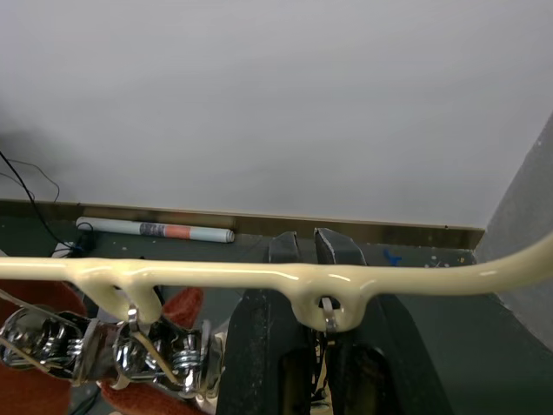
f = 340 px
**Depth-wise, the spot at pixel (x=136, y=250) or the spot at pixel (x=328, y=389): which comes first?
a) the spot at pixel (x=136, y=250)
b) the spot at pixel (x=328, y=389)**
b

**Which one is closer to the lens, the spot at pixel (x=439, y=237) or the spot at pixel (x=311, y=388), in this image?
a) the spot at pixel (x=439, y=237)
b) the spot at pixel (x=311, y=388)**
b

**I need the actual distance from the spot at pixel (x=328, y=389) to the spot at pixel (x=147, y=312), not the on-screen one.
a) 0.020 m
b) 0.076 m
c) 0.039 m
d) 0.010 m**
c

